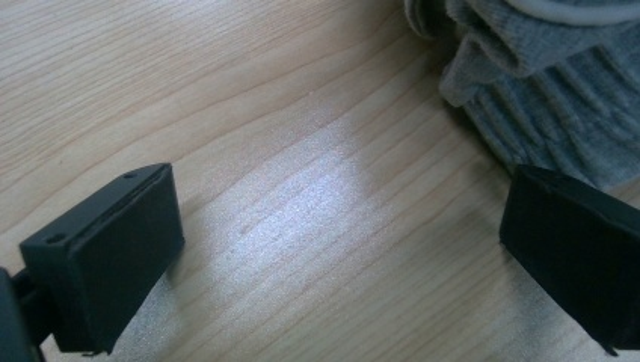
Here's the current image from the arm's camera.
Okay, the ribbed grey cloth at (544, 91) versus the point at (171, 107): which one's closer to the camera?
The ribbed grey cloth at (544, 91) is the nearer one.
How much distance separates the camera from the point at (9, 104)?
It's 11.5cm away.
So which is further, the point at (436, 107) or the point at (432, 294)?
The point at (436, 107) lies farther out.
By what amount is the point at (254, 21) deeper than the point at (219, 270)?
Around 3.5cm, I think.
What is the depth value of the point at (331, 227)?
Estimated at 10.0cm.
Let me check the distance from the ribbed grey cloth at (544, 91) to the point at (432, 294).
Just about 6.1cm.
